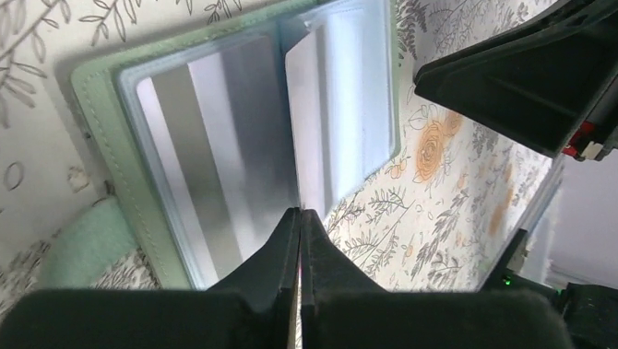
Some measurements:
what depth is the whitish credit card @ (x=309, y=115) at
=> Maybe 6.0 in.
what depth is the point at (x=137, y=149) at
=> Maybe 4.7 in.
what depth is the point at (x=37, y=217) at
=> Maybe 4.4 in.
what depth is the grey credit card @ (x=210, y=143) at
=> Maybe 5.4 in.
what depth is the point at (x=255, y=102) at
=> Maybe 5.8 in.
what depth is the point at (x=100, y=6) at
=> Maybe 4.3 in.
